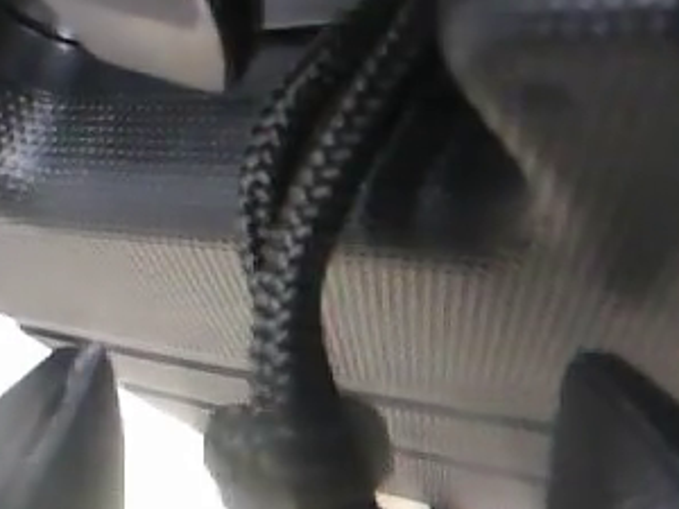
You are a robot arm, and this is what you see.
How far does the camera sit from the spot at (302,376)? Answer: The depth is 12.4 centimetres.
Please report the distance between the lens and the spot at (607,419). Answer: 10.3 centimetres, roughly.
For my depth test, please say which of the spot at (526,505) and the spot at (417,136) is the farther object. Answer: The spot at (526,505) is the farther one.
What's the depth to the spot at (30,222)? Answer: Roughly 17.9 centimetres from the viewpoint.
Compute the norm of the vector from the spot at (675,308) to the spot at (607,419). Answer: Roughly 2.1 centimetres in a straight line.
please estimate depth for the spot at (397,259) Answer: About 13.5 centimetres.
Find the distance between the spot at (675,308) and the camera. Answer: 11.8 centimetres, roughly.
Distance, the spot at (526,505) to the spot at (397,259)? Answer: It's about 13.7 centimetres.
